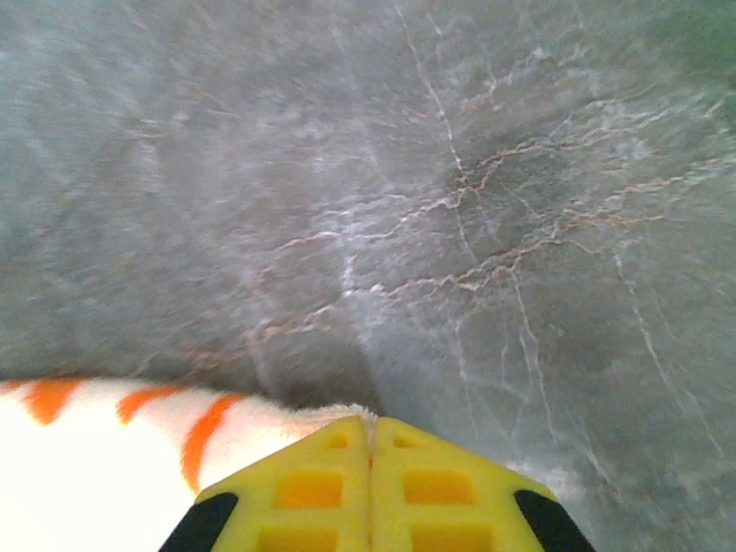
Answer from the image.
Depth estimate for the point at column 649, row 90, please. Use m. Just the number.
0.087
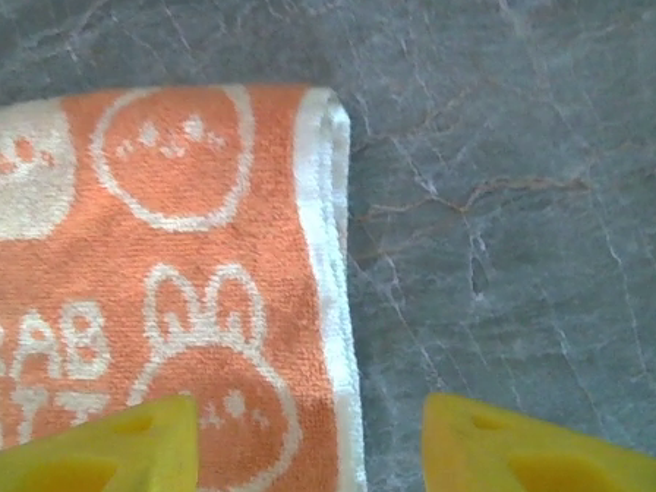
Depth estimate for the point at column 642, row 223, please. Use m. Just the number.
0.140
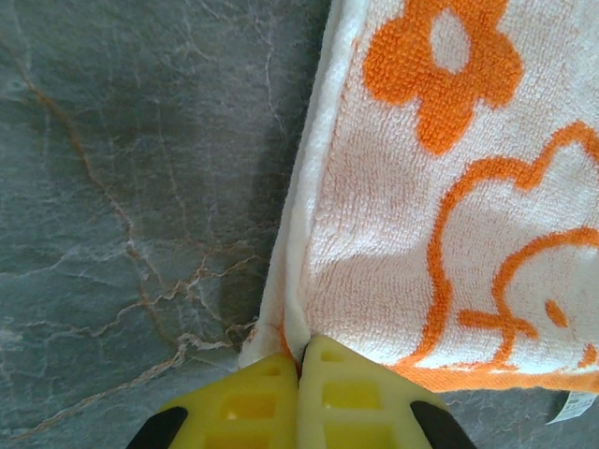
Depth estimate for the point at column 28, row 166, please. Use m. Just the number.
0.070
